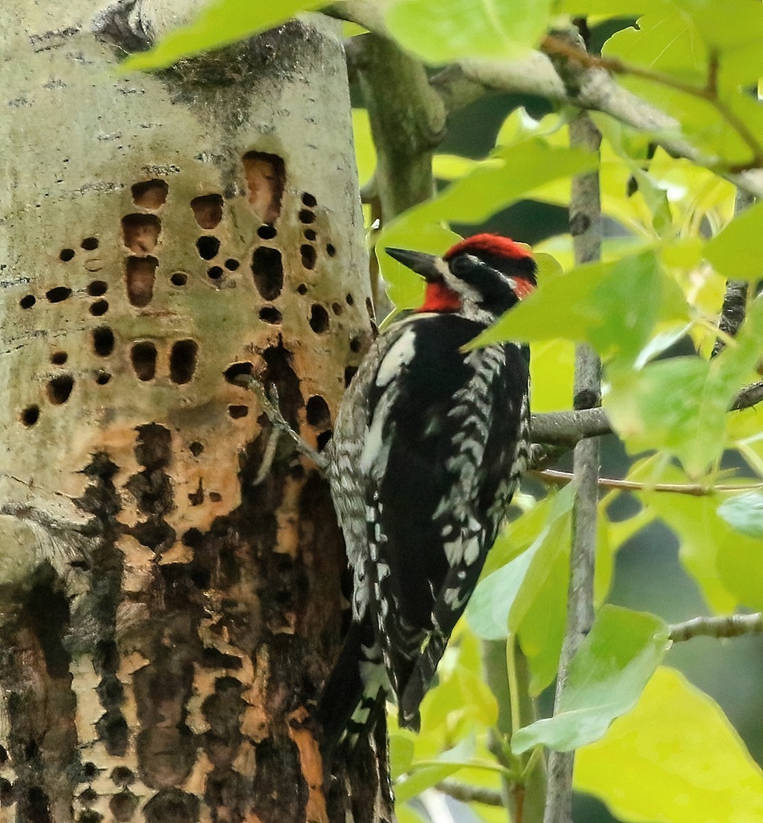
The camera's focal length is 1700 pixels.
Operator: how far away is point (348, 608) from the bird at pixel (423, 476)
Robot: I get 7.7 centimeters.
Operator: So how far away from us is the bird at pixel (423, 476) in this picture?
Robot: Roughly 63.5 centimeters from the viewpoint.
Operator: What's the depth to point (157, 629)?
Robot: 53.6 centimeters or so.
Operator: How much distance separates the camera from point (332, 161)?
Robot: Approximately 60.0 centimeters.
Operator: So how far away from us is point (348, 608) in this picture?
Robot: I'd say 57.6 centimeters.
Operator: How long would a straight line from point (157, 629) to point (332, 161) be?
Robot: Best guess: 17.8 centimeters.
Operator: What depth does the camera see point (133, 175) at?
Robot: The camera is 55.9 centimeters from point (133, 175).
